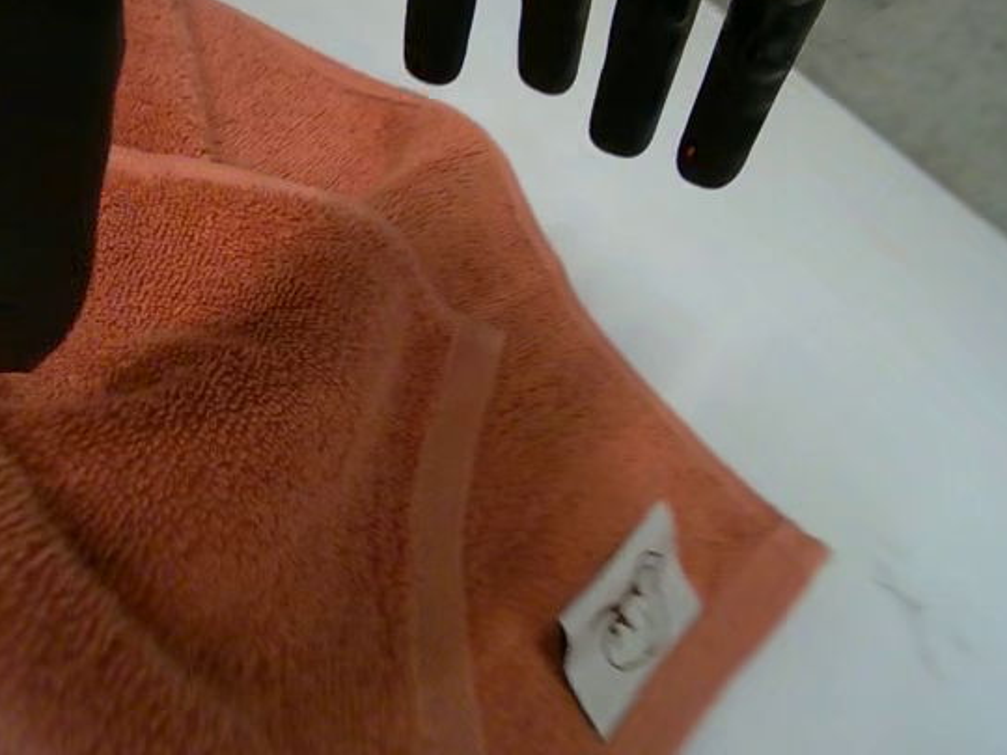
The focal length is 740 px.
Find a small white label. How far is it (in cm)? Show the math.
Pixel: (633, 616)
Edge pixels: (586, 587), (672, 647)
Apparent size = √((672 − 586)² + (647 − 587)²) = 105 px
True size ≈ 2.8 cm
Distance = focal length × true size / apparent size = 740 × 2.8 / 105 = 19.7 cm
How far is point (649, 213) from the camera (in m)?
0.323
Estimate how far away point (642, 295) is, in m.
0.283
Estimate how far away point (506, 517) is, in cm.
19.2
